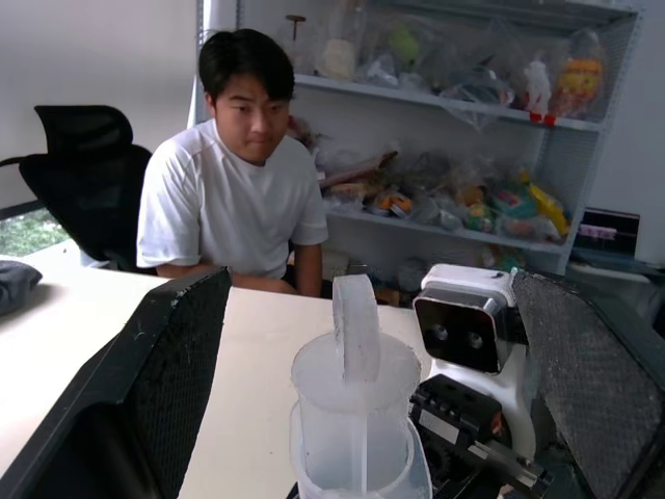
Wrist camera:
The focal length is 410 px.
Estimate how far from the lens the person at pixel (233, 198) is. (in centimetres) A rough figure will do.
94 cm
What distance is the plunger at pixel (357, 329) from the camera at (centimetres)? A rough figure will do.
10 cm
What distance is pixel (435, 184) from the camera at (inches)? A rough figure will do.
67 in
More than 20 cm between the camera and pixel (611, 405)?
no
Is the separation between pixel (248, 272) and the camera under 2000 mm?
yes
